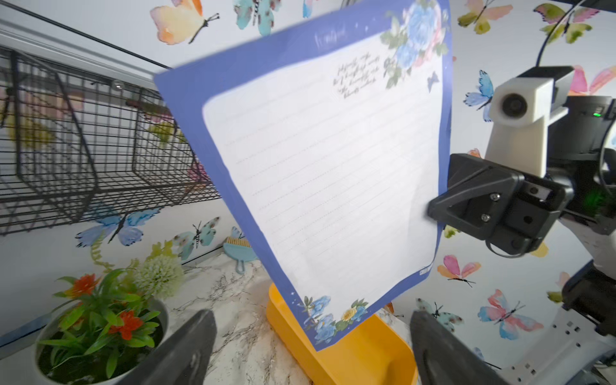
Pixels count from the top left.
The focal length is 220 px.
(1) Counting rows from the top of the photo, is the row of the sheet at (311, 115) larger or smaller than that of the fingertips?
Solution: smaller
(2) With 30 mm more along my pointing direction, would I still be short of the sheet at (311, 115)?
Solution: yes
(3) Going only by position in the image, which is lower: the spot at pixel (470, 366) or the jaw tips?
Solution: the spot at pixel (470, 366)
